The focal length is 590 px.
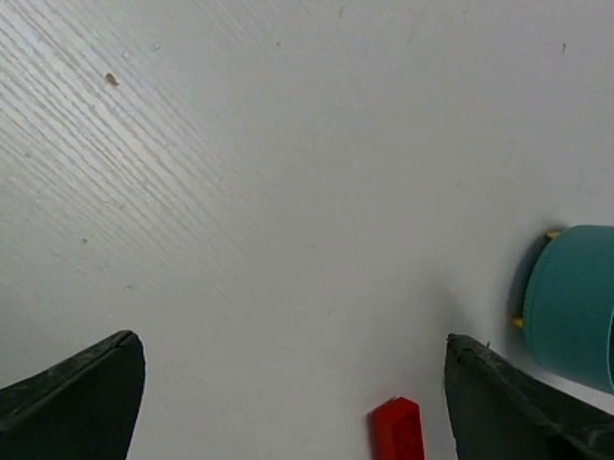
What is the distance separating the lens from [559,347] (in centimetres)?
49.0

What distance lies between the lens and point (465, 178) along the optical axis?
467 mm

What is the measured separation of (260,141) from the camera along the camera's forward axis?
34.7 cm

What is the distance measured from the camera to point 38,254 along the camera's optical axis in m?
0.28

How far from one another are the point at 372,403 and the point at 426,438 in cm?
8.3

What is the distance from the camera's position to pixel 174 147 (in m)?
0.32

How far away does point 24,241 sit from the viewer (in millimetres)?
274

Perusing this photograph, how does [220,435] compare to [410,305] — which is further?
[410,305]

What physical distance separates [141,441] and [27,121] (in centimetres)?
17.8

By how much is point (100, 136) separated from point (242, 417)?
188 millimetres

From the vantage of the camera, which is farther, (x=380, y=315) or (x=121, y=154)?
(x=380, y=315)

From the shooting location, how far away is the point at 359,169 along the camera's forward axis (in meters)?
0.40

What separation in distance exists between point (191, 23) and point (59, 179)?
0.11 metres

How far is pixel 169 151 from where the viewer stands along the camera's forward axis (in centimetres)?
31.3

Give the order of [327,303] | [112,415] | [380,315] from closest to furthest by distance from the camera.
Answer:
[112,415] < [327,303] < [380,315]

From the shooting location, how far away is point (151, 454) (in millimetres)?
326

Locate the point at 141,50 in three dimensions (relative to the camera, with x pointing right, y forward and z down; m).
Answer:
(-0.082, 0.299, -0.089)

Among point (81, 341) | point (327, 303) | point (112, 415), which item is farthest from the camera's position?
point (327, 303)

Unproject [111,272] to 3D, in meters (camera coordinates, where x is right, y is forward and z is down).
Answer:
(-0.100, 0.301, 0.022)

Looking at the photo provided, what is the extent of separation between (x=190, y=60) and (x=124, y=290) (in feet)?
0.41

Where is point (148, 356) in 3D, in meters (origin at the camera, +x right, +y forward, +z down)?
(-0.087, 0.318, 0.069)

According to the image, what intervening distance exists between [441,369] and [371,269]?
0.422 feet
